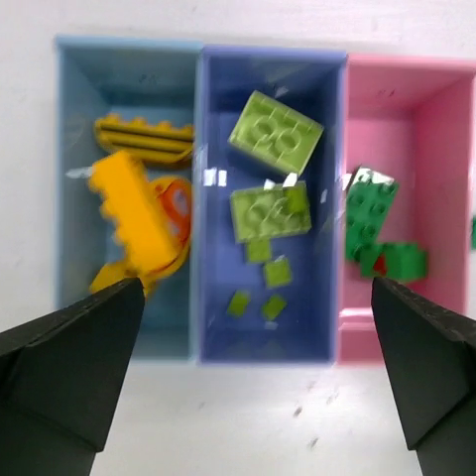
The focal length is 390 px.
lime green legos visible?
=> yes
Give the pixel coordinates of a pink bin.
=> (415,119)
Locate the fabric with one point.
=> not in view
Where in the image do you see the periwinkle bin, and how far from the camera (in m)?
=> (318,327), 0.241 meters
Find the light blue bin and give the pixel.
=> (78,109)
